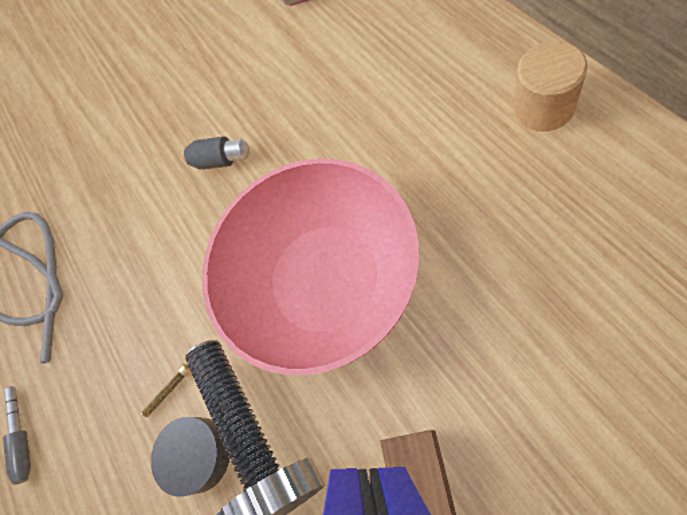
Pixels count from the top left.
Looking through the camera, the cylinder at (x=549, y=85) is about 23.8cm away.
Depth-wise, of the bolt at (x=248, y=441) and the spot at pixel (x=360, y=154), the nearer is the bolt at (x=248, y=441).
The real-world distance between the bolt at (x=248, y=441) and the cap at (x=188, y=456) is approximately 4.4cm.
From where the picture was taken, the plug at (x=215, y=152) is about 30.3cm away.
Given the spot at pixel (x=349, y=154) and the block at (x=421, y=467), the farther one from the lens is the spot at pixel (x=349, y=154).
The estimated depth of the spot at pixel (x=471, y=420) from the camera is 22.8cm.
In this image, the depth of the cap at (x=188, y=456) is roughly 24.4cm.
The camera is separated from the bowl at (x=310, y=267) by 27.3cm.
